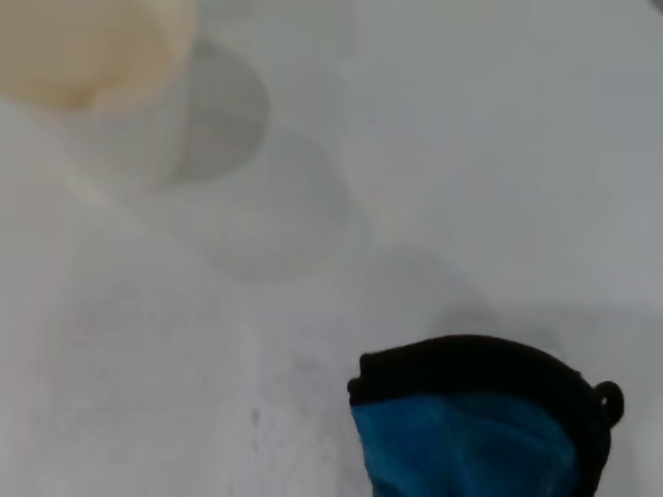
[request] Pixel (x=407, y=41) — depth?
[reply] 33.5 cm
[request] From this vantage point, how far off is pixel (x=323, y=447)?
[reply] 28.2 cm
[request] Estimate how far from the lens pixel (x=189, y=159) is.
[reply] 30.9 cm
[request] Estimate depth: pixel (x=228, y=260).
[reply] 30.3 cm
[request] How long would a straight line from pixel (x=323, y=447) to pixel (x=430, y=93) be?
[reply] 18.2 cm
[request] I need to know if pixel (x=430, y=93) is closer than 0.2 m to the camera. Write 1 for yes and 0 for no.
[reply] 0
